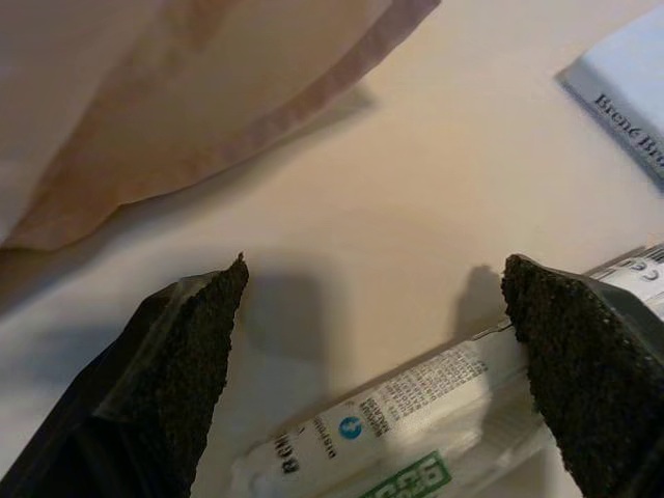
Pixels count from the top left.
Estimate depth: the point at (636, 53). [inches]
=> about 5.0 in
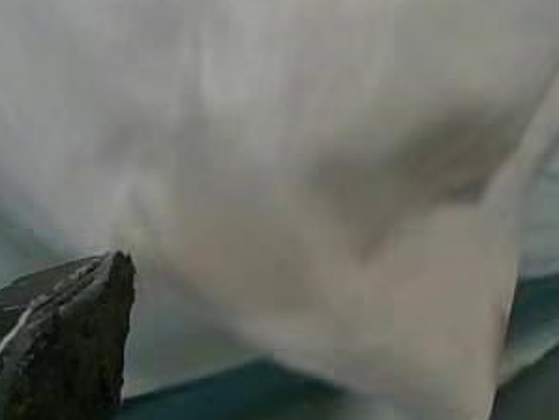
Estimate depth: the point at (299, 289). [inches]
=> about 4.6 in
